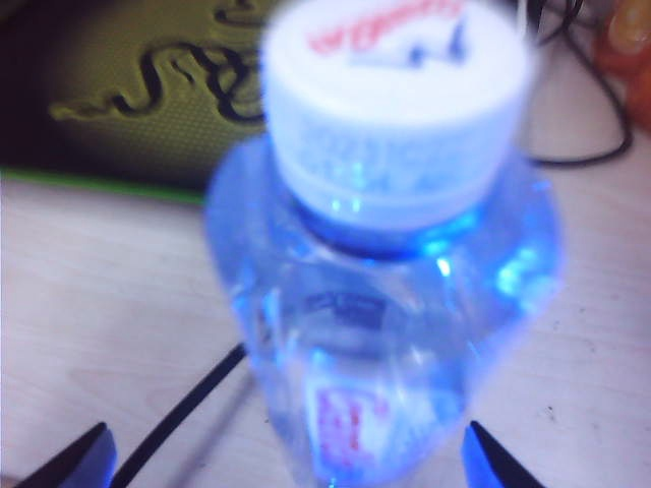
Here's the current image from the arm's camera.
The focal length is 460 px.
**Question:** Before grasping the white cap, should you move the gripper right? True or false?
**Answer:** True

